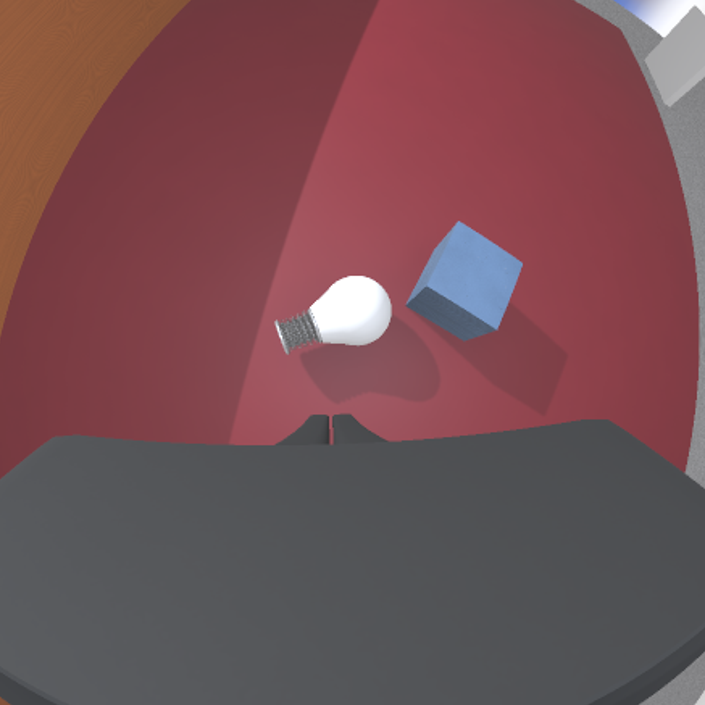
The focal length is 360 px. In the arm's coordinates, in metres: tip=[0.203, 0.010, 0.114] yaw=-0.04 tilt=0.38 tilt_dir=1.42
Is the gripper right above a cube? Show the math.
Cube: at (465, 284)
Where the gripper would land: (322, 402)
Error right in the image ≈ 0.095 m
Error up in the image ≈ 0.074 m
Image right, in the arm's axes = (cos(yaw), sin(yaw)) = (cos(-0.04), sin(-0.04)) = (0.999, -0.040)
Image up, in the arm's axes = (-sin(yaw), cos(yaw)) = (0.040, 0.999)
Move = error right × image right + error up × image up = 0.095 × (0.999, -0.040) + 0.074 × (0.040, 0.999) = (0.098, 0.070) m
New position = tip + move = (0.203, 0.010) + (0.098, 0.070) = (0.301, 0.080) m
Length of the move = √(0.098² + 0.070²) = 0.120 m
Lined up (within 0.02 m)? 0.120 ≥ 0.02, so no
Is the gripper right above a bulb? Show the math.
Bulb: at (341, 315)
Where the gripper would land: (322, 402)
Error right in the image ≈ 0.013 m
Error up in the image ≈ 0.057 m
Image right, in the arm's axes = (cos(yaw), sin(yaw)) = (cos(-0.04), sin(-0.04)) = (0.999, -0.040)
Image up, in the arm's axes = (-sin(yaw), cos(yaw)) = (0.040, 0.999)
Move = error right × image right + error up × image up = 0.013 × (0.999, -0.040) + 0.057 × (0.040, 0.999) = (0.015, 0.056) m
New position = tip + move = (0.203, 0.010) + (0.015, 0.056) = (0.218, 0.066) m
Length of the move = √(0.015² + 0.056²) = 0.058 m
Lined up (within 0.02 m)? 0.058 ≥ 0.02, so no
